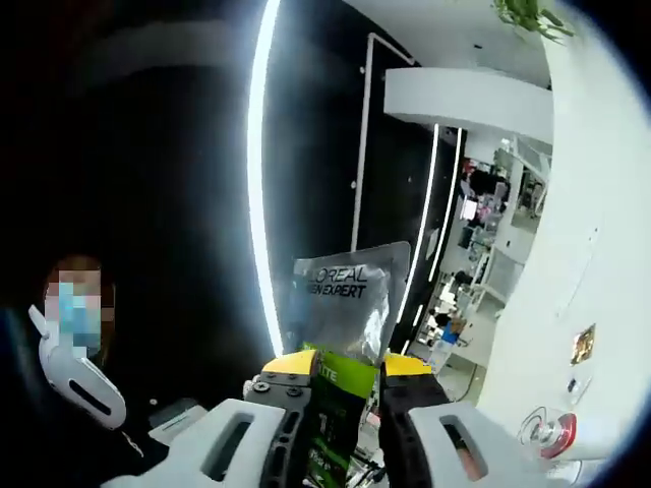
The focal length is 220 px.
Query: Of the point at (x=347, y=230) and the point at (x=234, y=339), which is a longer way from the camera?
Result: My answer is the point at (x=347, y=230).
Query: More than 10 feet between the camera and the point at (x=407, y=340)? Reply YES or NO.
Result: YES.
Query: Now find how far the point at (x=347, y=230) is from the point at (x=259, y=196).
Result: Looks like 5.5 feet.
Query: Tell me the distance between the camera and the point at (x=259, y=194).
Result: 5.0 feet or so.
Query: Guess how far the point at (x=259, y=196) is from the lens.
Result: It's about 5.0 feet away.
